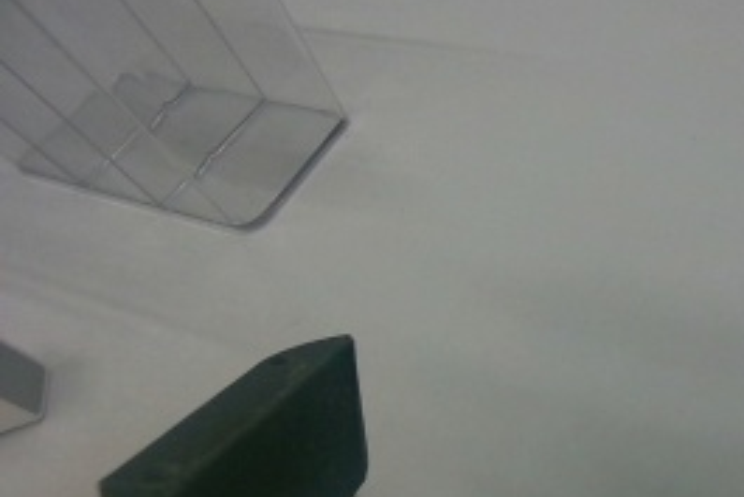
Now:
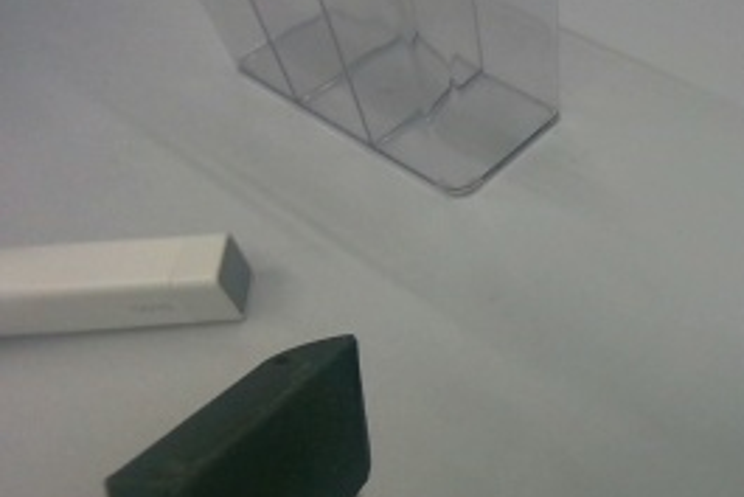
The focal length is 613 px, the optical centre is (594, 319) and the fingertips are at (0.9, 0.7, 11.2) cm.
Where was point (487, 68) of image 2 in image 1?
[268, 95]
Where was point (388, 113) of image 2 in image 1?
[175, 169]
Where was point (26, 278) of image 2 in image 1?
out of view
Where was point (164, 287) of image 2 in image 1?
out of view
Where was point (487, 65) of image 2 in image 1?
[267, 93]
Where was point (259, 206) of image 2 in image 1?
[49, 299]
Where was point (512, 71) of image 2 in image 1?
[291, 90]
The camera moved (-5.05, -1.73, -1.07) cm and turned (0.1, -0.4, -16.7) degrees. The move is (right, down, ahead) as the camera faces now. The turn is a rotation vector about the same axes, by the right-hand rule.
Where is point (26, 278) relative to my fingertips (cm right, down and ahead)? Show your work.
In image 1: out of view, so can't triangulate
Estimated depth ≈ 16.1 cm
Right of the camera ≈ -15.1 cm
Down from the camera ≈ -1.1 cm
From the fingertips = (right, down, depth) - fingertips = (-15.1, -1.1, 16.1) - (0.9, 0.7, 11.2) = (-16.0, -1.8, 4.9) cm
Between the fingers? no
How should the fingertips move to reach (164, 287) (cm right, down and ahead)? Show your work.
In image 1: out of view, so can't triangulate
Estimated depth ≈ 16.4 cm
Right of the camera = (x - centre x) × depth / focal length = (164 - 594) × 16.4 / 613 = -11.5 cm
Down from the camera = (y - centre y) × depth / focal length = (287 - 319) × 16.4 / 613 = -0.9 cm
From the fingertips = (right, down, depth) - fingertips = (-11.5, -0.9, 16.4) - (0.9, 0.7, 11.2) = (-12.4, -1.6, 5.2) cm
Between the fingers? no
